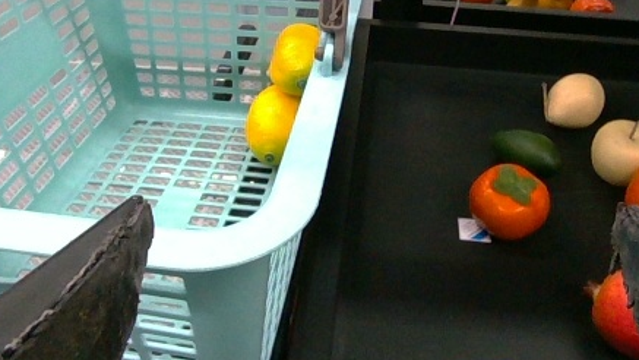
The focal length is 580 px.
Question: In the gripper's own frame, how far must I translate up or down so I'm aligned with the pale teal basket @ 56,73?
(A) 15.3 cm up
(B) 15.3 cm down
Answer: B

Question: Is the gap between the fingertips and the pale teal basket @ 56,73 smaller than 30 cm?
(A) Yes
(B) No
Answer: B

